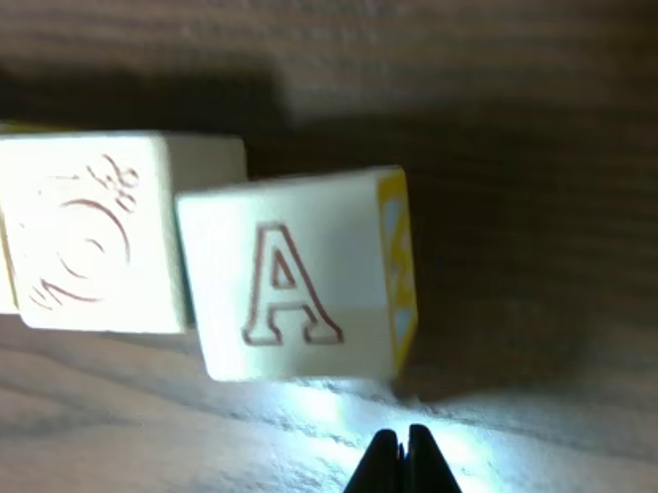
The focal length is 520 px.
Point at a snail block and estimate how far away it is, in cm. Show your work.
Location: (89, 184)
Endpoints: (118, 132), (118, 330)
Size in the image = 330 − 132 = 198 px
Real size ≈ 3.0 cm
Depth = focal length × real size ÷ size in the image = 520 × 3.0 ÷ 198 = 7.9 cm
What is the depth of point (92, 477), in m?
0.128
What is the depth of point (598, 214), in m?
0.094
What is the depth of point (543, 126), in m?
0.092
